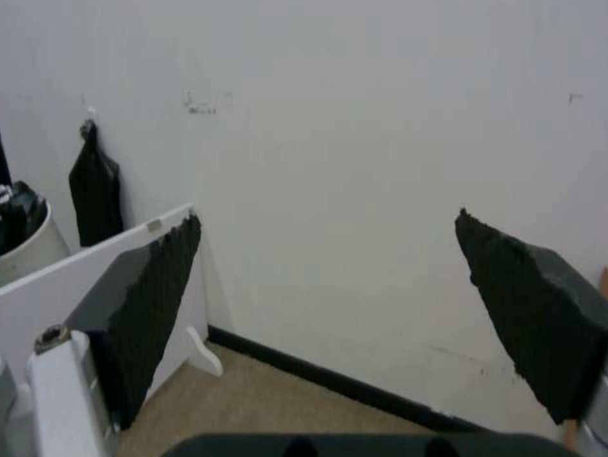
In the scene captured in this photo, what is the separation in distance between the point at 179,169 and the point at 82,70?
54.0 centimetres

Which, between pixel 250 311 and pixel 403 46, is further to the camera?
pixel 250 311

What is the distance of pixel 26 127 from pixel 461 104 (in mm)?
1846

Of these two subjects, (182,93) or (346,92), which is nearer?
(346,92)

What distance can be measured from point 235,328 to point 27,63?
4.158 ft

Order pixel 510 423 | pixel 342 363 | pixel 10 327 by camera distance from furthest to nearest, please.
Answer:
pixel 342 363 > pixel 510 423 > pixel 10 327

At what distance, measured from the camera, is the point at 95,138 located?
1.261m

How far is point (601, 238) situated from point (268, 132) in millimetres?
807

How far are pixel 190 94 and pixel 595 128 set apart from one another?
1044 millimetres

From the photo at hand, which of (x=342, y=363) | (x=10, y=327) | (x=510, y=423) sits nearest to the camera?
(x=10, y=327)

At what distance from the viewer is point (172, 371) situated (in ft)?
3.420

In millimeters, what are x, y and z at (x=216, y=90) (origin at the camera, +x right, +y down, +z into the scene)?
(-273, -322, 979)

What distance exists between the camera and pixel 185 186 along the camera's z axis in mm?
1119

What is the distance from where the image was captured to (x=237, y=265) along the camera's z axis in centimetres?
109.0

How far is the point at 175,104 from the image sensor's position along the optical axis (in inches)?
41.79

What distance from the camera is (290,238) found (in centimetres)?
97.8

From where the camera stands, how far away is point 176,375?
107.1 centimetres

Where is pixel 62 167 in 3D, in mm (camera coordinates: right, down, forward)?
(-1105, -208, 1429)

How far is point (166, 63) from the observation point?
1.041 meters

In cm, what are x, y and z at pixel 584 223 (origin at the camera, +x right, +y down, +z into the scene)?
(58.3, -0.8, 65.1)

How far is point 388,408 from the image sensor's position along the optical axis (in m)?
0.947

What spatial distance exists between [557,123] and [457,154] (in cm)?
18.5

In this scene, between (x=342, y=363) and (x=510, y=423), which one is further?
(x=342, y=363)
